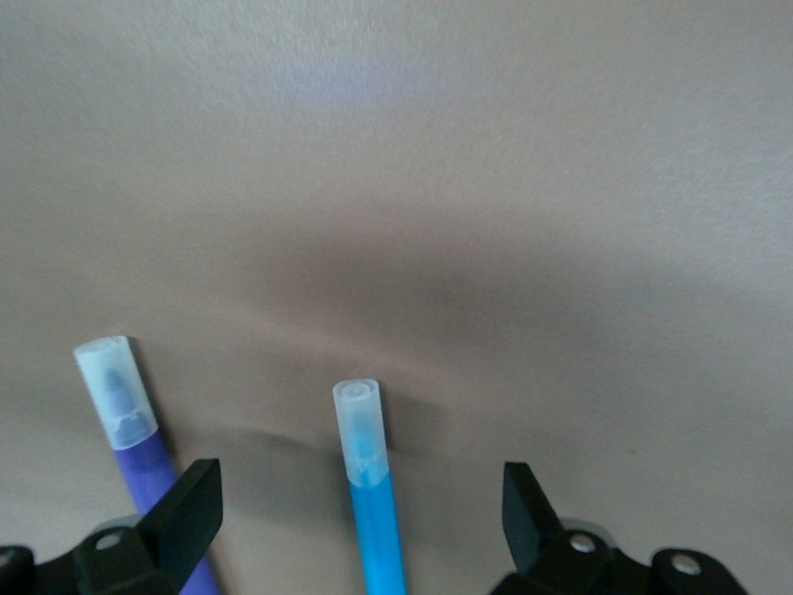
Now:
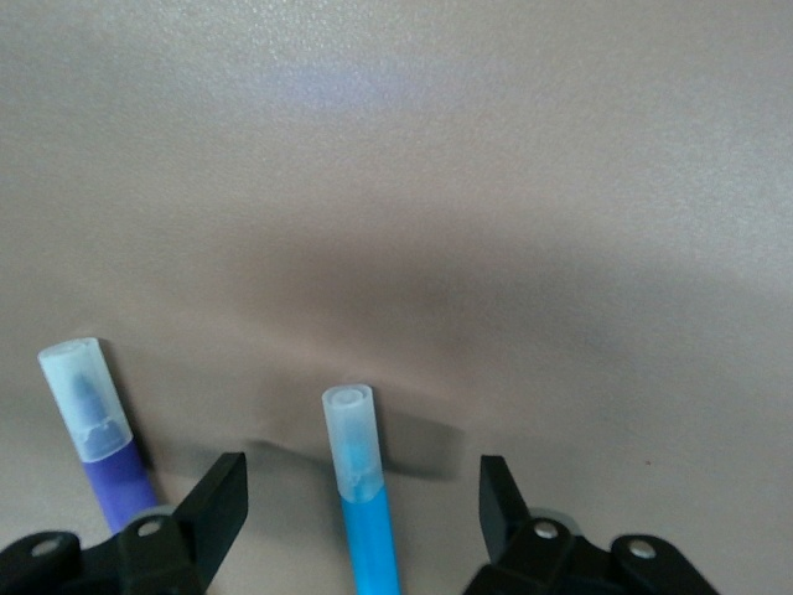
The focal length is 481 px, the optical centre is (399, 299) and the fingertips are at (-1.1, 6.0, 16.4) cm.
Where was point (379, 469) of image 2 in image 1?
[385, 456]
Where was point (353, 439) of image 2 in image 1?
[361, 428]
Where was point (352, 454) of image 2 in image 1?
[360, 442]
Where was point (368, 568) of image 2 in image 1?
[374, 547]
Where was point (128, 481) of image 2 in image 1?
[152, 469]
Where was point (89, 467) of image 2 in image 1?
[119, 455]
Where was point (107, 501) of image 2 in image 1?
[134, 486]
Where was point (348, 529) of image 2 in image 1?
[356, 513]
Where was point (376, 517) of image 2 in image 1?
[382, 500]
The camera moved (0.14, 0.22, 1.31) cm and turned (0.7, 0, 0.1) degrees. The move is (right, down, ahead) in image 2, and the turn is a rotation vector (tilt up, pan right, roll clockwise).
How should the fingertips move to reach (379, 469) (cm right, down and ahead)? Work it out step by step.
In image 1: (385, 456)
Lens distortion: small
With the camera's turn undone = (385, 456) rotated by (-0.7, 0, -0.1) degrees = (385, 463)
Disparity in x = 385 − 379 = 6 px, too small to triangulate
Depth ≈ 15.8 cm
Right of the camera = (x − centre x) × depth ÷ focal length = (379 − 399) × 15.8 ÷ 481 = -0.7 cm
Down from the camera = (y − centre y) × depth ÷ focal length = (469 − 299) × 15.8 ÷ 481 = 5.6 cm
Offset = (right, down, depth) − fingertips = (-0.7, 5.6, 15.8) − (-1.1, 6.0, 16.4) = (0.4, -0.4, -0.6) cm
Is that point where the fingertips would close? yes
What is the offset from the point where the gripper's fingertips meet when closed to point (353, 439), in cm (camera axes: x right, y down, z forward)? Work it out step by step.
In image 1: (361, 428)
Lens distortion: small
With the camera's turn undone = (361, 428) rotated by (-0.7, 0, -0.1) degrees = (361, 434)
Disparity in x = 361 − 353 = 8 px, too small to triangulate
Depth ≈ 15.0 cm
Right of the camera = (x − centre x) × depth ÷ focal length = (353 − 399) × 15.0 ÷ 481 = -1.4 cm
Down from the camera = (y − centre y) × depth ÷ focal length = (439 − 299) × 15.0 ÷ 481 = 4.4 cm
Offset = (right, down, depth) − fingertips = (-1.4, 4.4, 15.0) − (-1.1, 6.0, 16.4) = (-0.3, -1.6, -1.4) cm
Is that point where the fingertips would close? maybe
